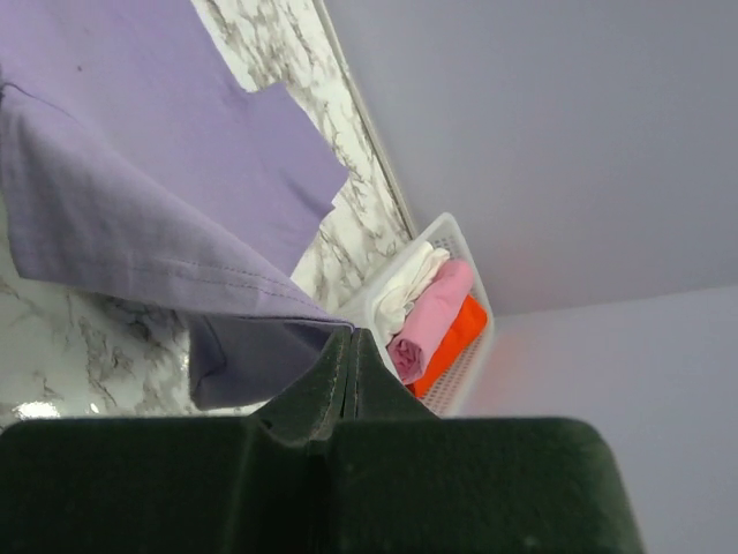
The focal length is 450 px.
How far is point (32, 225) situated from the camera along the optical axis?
226mm

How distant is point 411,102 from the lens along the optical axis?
82.3 centimetres

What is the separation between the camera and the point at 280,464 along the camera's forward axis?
4.4 cm

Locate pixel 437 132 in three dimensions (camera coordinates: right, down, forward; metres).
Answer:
(0.119, -0.269, 0.825)

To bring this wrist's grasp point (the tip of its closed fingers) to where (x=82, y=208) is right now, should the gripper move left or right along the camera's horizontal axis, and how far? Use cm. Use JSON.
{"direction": "left", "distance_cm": 14.1}

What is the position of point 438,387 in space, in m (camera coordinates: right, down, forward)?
(0.114, 0.185, 0.778)

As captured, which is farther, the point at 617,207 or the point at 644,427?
the point at 617,207

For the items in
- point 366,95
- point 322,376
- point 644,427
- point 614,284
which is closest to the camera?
point 322,376

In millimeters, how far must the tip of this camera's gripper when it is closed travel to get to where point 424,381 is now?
623

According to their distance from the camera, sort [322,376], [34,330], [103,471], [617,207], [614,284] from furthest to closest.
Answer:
1. [614,284]
2. [617,207]
3. [34,330]
4. [322,376]
5. [103,471]

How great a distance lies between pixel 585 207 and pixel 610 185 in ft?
0.171

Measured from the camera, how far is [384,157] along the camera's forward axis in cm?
88.5

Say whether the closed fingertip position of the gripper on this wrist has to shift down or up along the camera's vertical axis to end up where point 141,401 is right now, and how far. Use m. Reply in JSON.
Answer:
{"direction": "down", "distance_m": 0.102}

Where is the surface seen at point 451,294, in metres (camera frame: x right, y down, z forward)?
(0.136, 0.026, 0.776)

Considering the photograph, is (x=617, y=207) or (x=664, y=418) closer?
(x=664, y=418)

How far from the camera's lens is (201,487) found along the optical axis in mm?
31

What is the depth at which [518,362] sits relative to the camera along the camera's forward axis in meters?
0.777

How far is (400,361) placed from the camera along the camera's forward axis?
0.690 metres

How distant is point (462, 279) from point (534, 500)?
2.587ft

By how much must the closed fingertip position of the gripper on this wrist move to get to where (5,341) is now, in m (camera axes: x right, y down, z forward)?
(-0.299, 0.032, 0.223)

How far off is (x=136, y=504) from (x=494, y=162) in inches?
32.77

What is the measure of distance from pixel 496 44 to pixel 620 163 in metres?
0.270

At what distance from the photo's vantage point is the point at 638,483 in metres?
0.502

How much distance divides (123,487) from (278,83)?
702mm

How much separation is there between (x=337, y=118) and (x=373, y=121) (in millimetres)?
114

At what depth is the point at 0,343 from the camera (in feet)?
1.214

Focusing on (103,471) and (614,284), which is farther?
(614,284)
